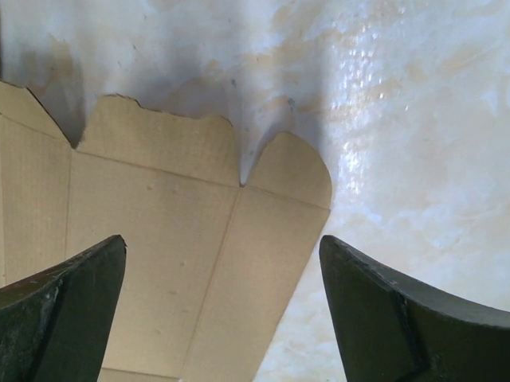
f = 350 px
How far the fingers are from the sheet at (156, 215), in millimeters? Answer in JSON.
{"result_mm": 71}
